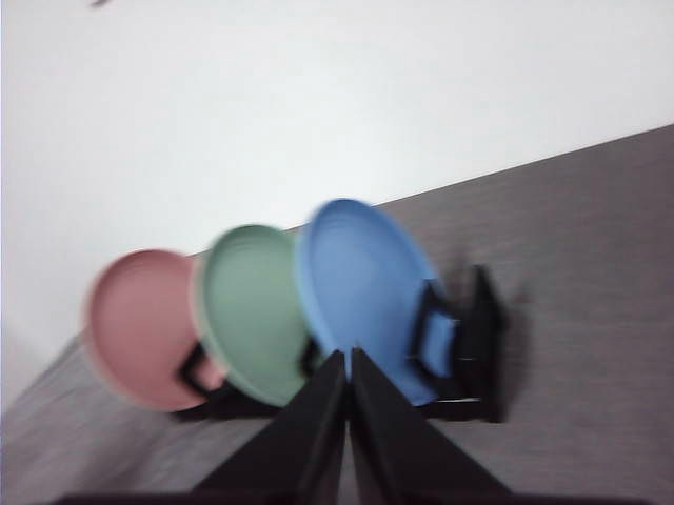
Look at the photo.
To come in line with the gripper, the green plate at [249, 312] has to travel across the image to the right.
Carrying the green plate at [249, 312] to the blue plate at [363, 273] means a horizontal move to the right in the frame.
